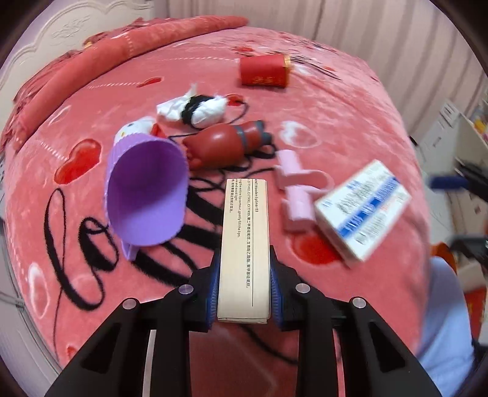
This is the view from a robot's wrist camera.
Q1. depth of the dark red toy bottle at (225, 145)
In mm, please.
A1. Around 154 mm.

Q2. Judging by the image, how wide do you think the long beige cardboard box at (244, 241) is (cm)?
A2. About 2.7 cm.

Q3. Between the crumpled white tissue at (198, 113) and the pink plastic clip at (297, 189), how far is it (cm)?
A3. 12.5 cm or so.

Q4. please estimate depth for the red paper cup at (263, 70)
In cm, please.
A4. 23.4 cm.

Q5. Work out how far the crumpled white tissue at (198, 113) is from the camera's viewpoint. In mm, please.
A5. Maybe 171 mm.

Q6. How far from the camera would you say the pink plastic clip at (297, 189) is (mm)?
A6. Close to 138 mm.

